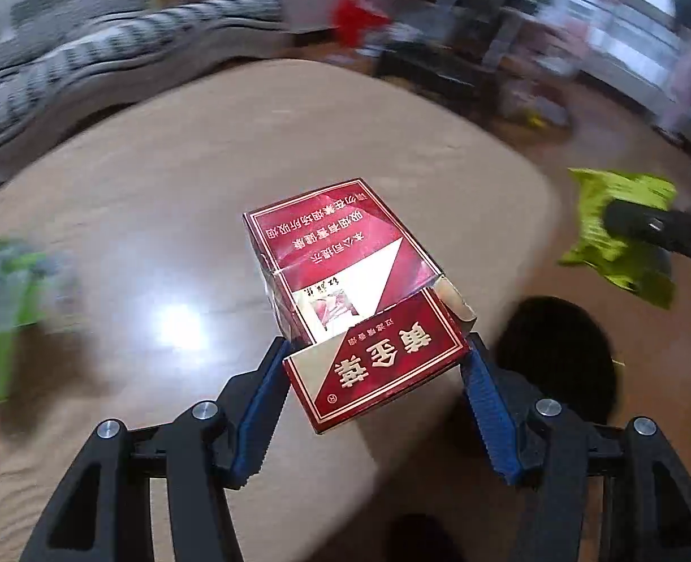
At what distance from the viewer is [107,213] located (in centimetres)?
26.6

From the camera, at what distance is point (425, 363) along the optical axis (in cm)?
10.0

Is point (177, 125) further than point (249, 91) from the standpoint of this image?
No

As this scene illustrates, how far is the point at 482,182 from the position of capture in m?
0.323

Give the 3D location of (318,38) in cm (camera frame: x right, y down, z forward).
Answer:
(-20.7, -153.4, 182.6)

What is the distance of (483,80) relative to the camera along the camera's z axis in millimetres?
991

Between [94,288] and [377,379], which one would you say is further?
[94,288]

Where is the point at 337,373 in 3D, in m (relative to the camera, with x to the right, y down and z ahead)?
(-0.003, 0.027, 0.100)

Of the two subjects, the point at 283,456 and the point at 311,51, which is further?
the point at 311,51

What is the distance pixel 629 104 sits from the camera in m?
2.034

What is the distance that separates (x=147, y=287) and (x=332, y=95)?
344 mm

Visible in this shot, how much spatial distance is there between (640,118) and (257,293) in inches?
139.60

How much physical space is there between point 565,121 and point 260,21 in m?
1.646

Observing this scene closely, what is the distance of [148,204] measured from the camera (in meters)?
0.275

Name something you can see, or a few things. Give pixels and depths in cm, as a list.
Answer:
- pale wooden desk [191, 182]: 29.5 cm

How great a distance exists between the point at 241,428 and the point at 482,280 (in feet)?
0.718

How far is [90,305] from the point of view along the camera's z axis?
0.692 ft

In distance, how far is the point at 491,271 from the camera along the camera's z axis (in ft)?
0.834
